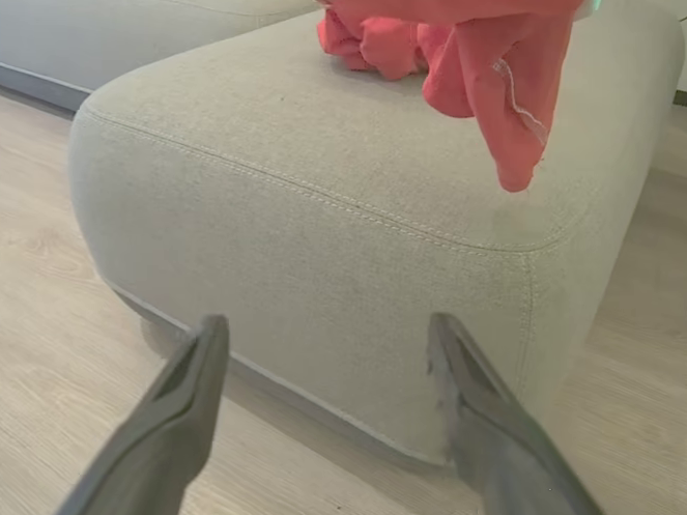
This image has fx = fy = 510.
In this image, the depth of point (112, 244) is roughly 0.569m.
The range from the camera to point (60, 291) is 0.788m.
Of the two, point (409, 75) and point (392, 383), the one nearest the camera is point (392, 383).
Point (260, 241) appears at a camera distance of 0.429m.
